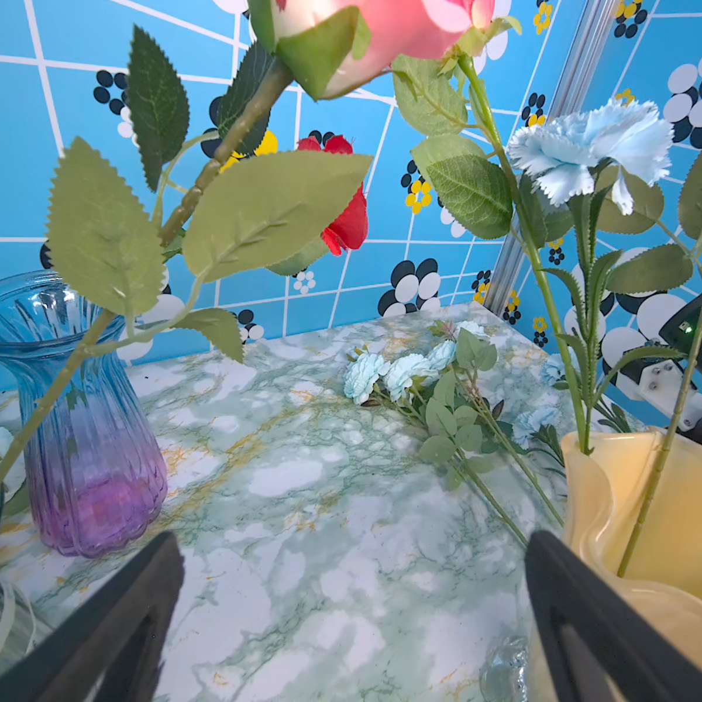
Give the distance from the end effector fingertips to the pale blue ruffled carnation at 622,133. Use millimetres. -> 196 mm.
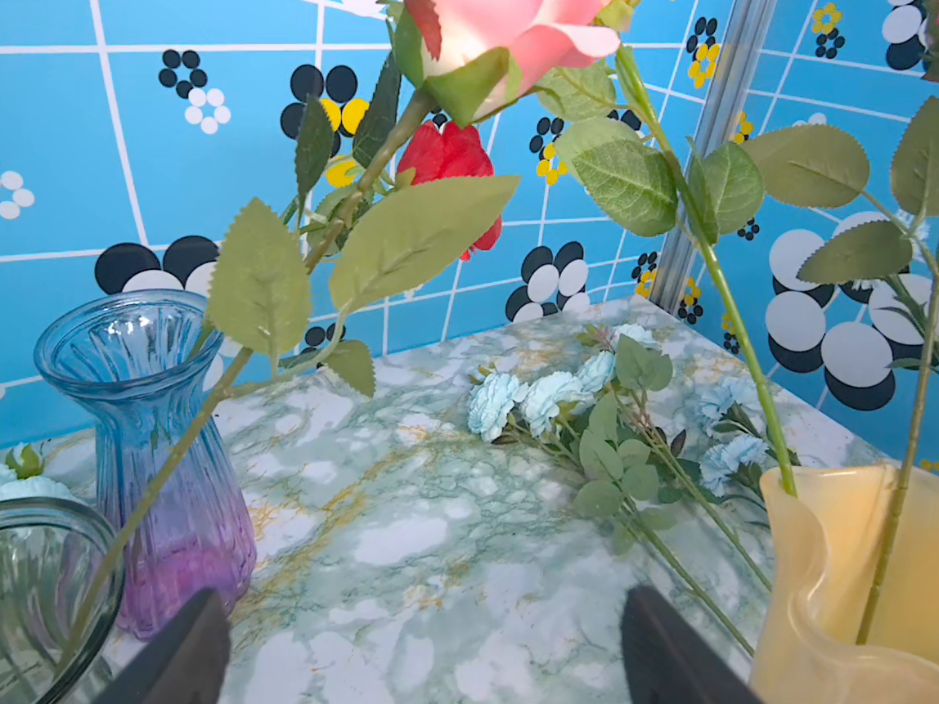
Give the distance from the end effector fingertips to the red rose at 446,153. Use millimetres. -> 248 mm.
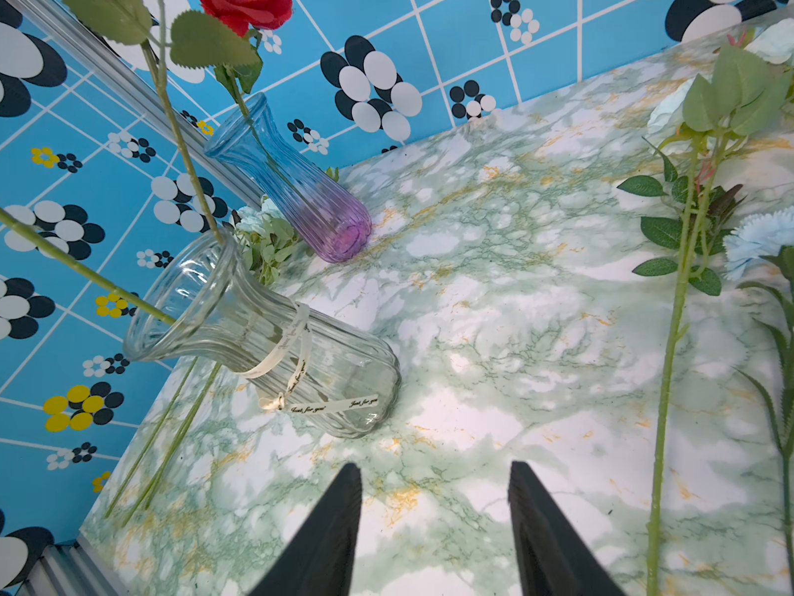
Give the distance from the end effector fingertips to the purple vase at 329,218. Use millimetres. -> 435 mm.
